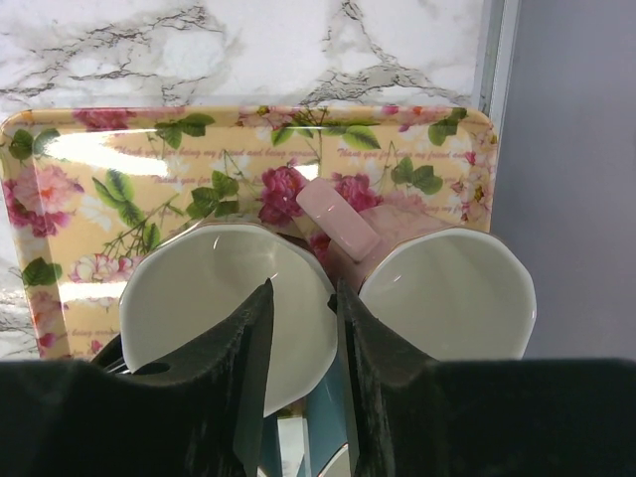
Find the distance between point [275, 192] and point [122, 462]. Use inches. 8.4
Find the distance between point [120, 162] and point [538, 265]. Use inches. 11.1
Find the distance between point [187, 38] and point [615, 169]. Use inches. 10.0
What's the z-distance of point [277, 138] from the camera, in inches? 9.6
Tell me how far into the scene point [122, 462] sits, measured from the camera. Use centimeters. 4.5
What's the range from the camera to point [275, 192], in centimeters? 25.2
